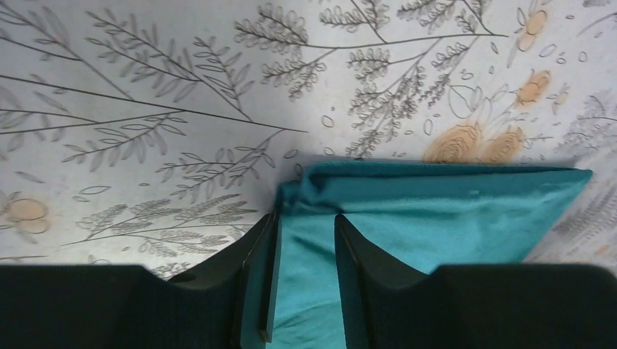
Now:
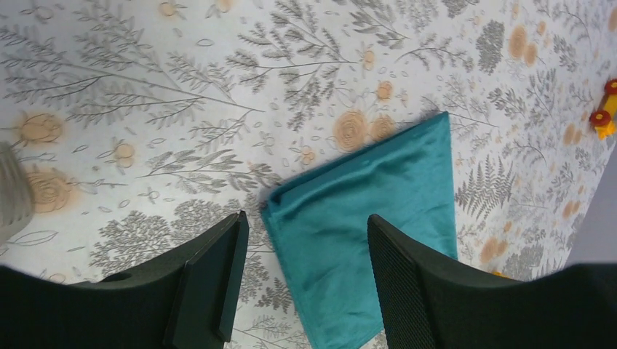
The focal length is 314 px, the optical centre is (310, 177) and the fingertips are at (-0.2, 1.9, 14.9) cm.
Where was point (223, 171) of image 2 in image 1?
[223, 225]
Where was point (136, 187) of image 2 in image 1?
[65, 257]
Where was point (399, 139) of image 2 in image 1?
[527, 179]
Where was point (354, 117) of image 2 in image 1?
[465, 134]
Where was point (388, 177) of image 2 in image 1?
[471, 220]
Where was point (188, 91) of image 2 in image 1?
[149, 101]
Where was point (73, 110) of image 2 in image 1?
out of view
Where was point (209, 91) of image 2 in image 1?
[196, 98]
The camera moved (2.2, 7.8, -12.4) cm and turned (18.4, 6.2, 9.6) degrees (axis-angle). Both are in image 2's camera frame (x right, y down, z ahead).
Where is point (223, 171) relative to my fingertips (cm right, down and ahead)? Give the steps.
Match in image 1: (223, 225)
Lens distortion: small
Corrected for the turn = (223, 225) rotated by (-18.4, -6.2, -9.6) degrees = (192, 362)
Parallax in y = 362 − 171 = 191 px
Pixels from centre = 362 − 177 = 185 px
Depth = (focal length × move down − pixels from centre × move ahead) / parallax = (314 × 7.8 − 185 × (-12.4)) / 191 = (2449.2 − (-2294)) / 191 = 4743.2 / 191 = 24.8 cm
Right of the camera = (x − centre x) × depth / focal length = (223 − 310) × 24.8 / 314 = -6.9 cm
Down from the camera = (y − centre y) × depth / focal length = (171 − 177) × 24.8 / 314 = -0.5 cm
From the fingertips = (right, down, depth) − fingertips = (-6.9, -0.5, 24.8) − (-0.2, 1.9, 14.9) = (-6.7, -2.4, 9.9) cm
If I closed now, would that point be between the fingertips? no
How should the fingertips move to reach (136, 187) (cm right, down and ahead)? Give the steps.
Match in image 1: (65, 257)
Lens distortion: small
Corrected for the turn = (65, 257) rotated by (-18.4, -6.2, -9.6) degrees = (-19, 455)
Parallax in y = 455 − 187 = 268 px
Pixels from centre = 455 − 177 = 278 px
Depth = (focal length × move down − pixels from centre × move ahead) / parallax = (314 × 7.8 − 278 × (-12.4)) / 268 = (2449.2 − (-3447.2)) / 268 = 5896.4 / 268 = 22.0 cm
Right of the camera = (x − centre x) × depth / focal length = (136 − 310) × 22.0 / 314 = -12.2 cm
Down from the camera = (y − centre y) × depth / focal length = (187 − 177) × 22.0 / 314 = 0.7 cm
From the fingertips = (right, down, depth) − fingertips = (-12.2, 0.7, 22.0) − (-0.2, 1.9, 14.9) = (-12.0, -1.2, 7.1) cm
If I closed now, would that point be between the fingertips? no
